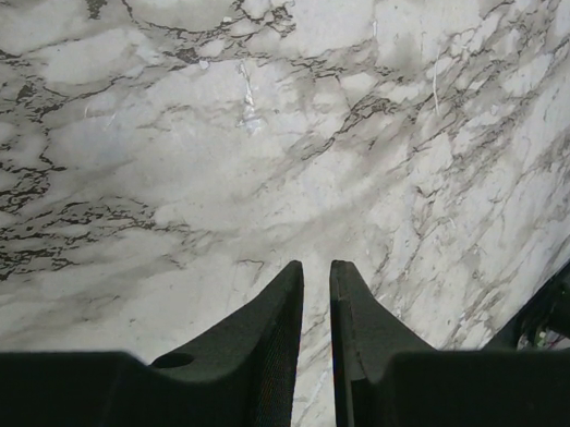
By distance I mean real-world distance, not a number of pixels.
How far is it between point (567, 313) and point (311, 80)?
1.758 feet

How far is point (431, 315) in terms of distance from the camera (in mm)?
364

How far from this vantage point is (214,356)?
0.252 feet

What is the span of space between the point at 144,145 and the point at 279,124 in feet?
0.191

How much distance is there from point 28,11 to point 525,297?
55.3 centimetres

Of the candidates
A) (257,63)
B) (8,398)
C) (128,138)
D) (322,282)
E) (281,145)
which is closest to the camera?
(8,398)

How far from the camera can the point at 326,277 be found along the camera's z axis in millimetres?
256

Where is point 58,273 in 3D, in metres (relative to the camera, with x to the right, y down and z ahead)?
(-0.073, 0.020, 0.162)

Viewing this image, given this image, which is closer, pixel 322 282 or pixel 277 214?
pixel 277 214

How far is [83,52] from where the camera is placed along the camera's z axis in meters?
0.143

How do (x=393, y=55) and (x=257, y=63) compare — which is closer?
(x=257, y=63)

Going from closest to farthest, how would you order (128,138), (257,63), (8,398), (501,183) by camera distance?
(8,398), (128,138), (257,63), (501,183)

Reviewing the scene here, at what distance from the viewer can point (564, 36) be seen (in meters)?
0.351

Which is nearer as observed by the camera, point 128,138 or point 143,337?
point 128,138

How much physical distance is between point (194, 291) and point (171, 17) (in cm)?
10.5

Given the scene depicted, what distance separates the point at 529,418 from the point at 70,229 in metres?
0.155

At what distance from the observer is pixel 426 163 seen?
284 millimetres

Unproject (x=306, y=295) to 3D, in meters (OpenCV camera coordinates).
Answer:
(0.012, 0.044, 0.253)

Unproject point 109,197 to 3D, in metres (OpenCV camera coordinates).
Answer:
(-0.057, -0.005, 0.164)

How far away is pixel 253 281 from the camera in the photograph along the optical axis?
221 mm

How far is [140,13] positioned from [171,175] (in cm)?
5.4

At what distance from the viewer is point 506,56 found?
303 mm

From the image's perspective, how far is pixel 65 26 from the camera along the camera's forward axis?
138mm
